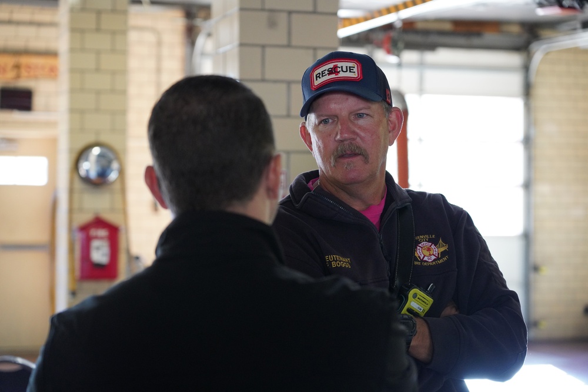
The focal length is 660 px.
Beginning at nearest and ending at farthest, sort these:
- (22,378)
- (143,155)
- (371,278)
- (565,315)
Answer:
(371,278)
(22,378)
(143,155)
(565,315)

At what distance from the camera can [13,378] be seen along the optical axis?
2289mm

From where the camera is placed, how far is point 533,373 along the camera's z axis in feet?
22.7

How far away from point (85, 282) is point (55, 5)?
11.1ft

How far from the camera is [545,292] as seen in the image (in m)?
8.84

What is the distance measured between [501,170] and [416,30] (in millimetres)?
2207

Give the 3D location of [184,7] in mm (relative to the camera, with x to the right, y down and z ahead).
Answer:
(-1279, -2194, 7641)

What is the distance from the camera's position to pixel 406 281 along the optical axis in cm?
171

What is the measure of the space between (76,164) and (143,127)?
2.52 m

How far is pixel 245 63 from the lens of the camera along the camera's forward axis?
2977 mm

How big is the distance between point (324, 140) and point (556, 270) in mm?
7928

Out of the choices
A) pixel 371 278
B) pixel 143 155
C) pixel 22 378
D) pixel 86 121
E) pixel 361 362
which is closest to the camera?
pixel 361 362

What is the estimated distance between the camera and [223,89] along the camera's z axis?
100cm

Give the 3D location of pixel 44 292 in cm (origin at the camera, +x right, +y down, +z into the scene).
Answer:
(-295, 114, 777)

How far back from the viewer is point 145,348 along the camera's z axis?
0.89 metres

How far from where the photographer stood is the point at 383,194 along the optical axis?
1.92 meters

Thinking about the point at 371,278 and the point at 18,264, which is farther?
the point at 18,264

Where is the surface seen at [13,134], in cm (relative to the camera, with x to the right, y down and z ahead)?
(-326, -71, 762)

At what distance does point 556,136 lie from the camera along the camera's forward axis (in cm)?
893

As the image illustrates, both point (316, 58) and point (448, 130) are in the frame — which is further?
point (448, 130)

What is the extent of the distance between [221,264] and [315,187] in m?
0.91

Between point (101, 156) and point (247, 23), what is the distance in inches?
99.1

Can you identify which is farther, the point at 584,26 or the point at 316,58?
the point at 584,26
